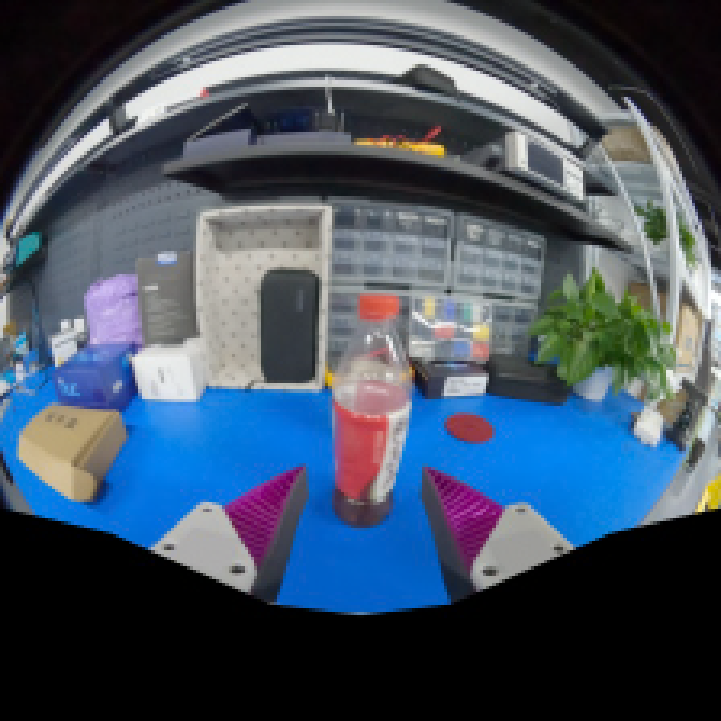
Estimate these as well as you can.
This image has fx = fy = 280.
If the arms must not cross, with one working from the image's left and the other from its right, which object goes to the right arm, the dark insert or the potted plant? the potted plant
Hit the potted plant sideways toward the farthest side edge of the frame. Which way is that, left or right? left
